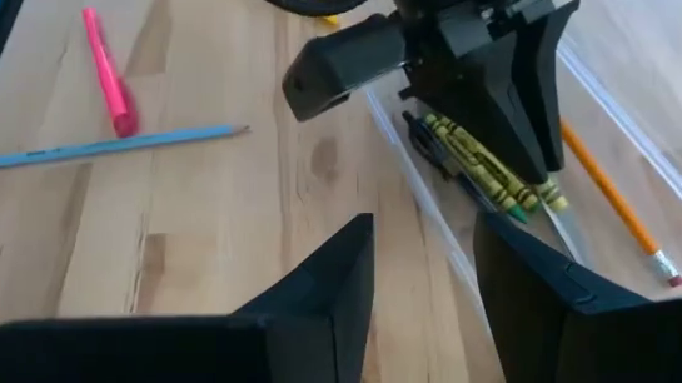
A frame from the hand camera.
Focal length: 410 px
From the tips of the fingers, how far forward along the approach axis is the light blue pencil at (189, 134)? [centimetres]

16.9 cm

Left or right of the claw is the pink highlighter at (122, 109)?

Left

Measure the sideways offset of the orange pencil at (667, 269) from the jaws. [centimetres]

14.3 cm right

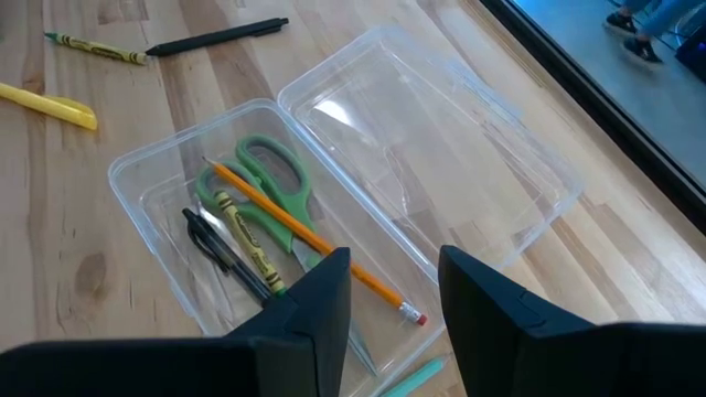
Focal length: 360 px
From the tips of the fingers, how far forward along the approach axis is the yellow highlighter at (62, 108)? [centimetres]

18.7 cm

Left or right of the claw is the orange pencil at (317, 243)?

Left

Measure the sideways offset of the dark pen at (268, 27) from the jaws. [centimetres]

10.8 cm left

